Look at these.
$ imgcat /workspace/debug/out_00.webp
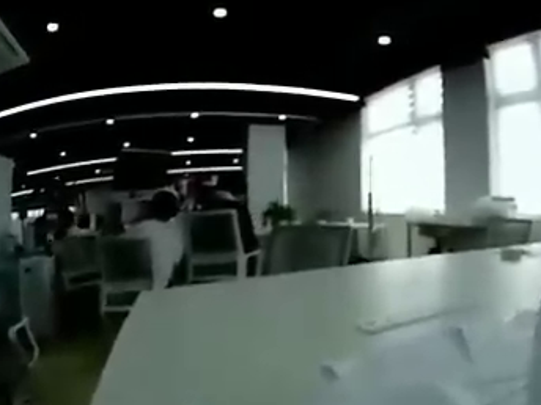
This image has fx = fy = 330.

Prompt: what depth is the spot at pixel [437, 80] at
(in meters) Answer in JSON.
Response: {"answer_m": 3.39}

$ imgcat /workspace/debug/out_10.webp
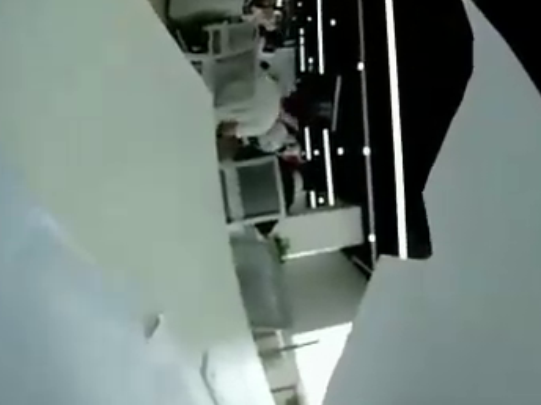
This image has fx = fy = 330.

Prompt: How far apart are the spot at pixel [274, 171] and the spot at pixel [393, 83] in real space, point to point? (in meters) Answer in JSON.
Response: {"answer_m": 2.46}

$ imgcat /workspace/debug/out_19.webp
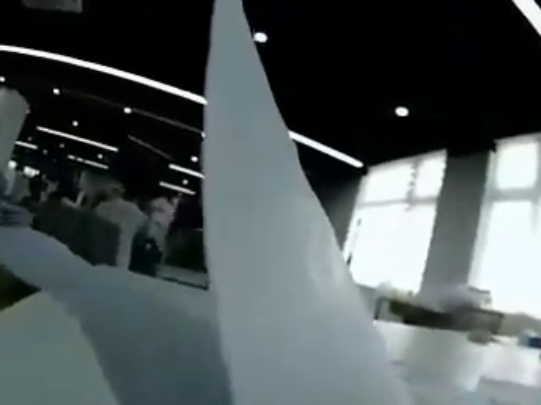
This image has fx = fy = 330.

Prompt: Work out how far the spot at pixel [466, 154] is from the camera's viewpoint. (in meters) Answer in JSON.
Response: {"answer_m": 3.24}

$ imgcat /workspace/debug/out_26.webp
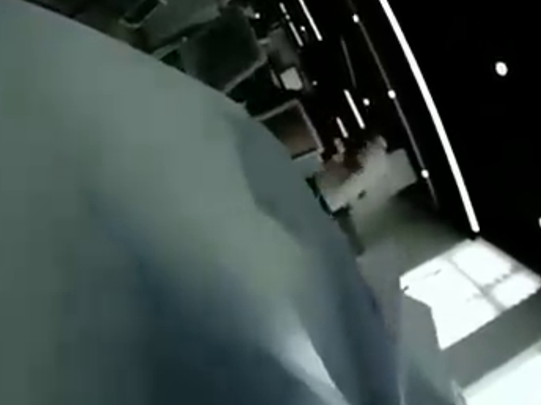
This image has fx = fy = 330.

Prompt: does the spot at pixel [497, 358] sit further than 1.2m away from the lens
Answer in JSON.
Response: {"answer": true}

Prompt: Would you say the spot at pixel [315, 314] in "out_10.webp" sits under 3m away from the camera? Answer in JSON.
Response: {"answer": false}

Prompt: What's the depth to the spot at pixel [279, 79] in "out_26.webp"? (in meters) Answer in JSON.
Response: {"answer_m": 2.83}

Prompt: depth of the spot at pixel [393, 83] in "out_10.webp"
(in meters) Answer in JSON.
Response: {"answer_m": 3.82}

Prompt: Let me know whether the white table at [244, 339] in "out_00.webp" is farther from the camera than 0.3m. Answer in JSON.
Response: {"answer": true}

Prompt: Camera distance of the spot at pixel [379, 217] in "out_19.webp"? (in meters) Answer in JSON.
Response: {"answer_m": 4.33}

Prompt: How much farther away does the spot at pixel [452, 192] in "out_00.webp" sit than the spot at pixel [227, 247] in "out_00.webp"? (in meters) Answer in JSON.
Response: {"answer_m": 0.71}

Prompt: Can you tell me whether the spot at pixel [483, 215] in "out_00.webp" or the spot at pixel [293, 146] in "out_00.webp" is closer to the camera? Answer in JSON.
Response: {"answer": "spot at pixel [483, 215] in \"out_00.webp\""}

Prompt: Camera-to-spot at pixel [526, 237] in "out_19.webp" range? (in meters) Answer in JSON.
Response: {"answer_m": 2.22}

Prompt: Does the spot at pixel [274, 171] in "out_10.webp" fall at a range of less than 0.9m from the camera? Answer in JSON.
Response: {"answer": false}

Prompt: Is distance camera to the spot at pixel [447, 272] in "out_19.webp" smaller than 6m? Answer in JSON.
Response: {"answer": true}

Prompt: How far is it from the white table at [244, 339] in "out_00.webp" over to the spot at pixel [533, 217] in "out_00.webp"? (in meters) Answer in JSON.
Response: {"answer_m": 2.67}

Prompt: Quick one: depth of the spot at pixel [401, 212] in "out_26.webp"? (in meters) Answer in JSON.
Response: {"answer_m": 6.29}

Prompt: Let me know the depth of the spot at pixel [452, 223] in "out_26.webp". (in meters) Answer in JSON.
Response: {"answer_m": 5.06}

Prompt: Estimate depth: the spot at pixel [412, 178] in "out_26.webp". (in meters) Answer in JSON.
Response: {"answer_m": 5.91}

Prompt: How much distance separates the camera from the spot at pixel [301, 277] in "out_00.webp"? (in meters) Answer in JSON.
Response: {"answer_m": 1.02}

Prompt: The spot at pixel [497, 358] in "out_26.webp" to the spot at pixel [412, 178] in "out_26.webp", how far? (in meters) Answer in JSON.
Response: {"answer_m": 4.12}

